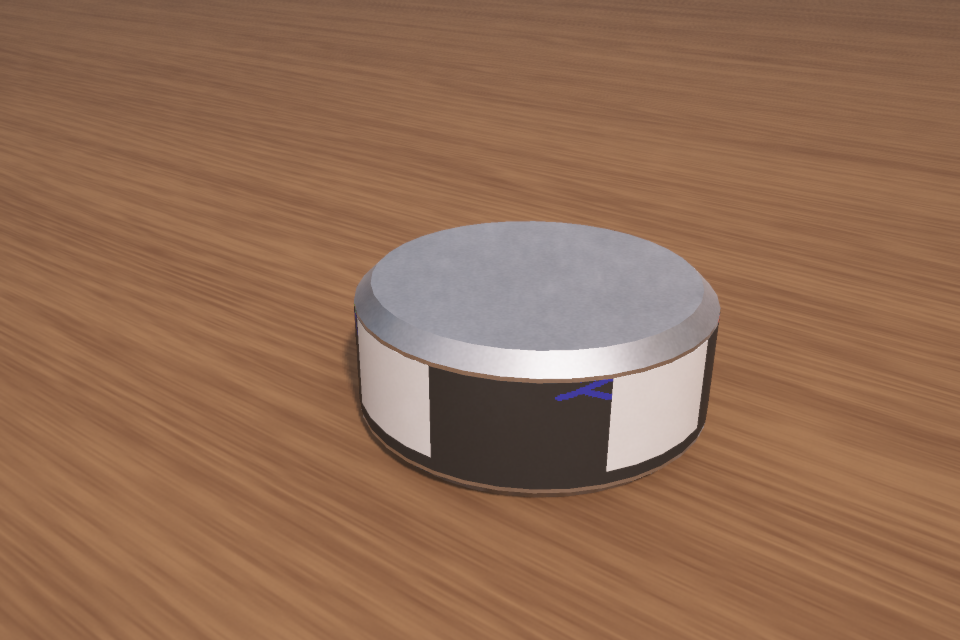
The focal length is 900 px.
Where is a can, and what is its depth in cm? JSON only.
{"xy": [535, 356], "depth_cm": 17.6}
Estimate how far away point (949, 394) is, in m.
0.23
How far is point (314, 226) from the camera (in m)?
0.34
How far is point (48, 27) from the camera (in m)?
0.84
